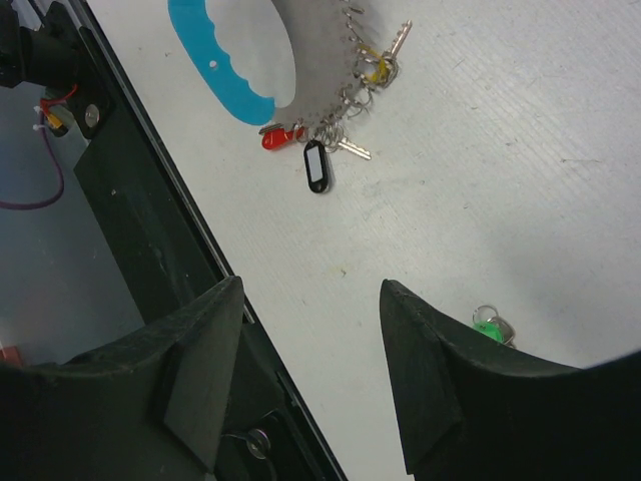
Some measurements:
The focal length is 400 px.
The image puts the spot at (109,329) at a depth of fifty-two centimetres.
The direct distance between the spot at (229,260) and the spot at (295,437) works out to nineteen centimetres.
Seen from the camera, of the spot at (229,260) and the spot at (129,130) the further one is the spot at (129,130).
Weighing the spot at (313,302) against the spot at (118,154) for camera distance, the nearer is the spot at (313,302).
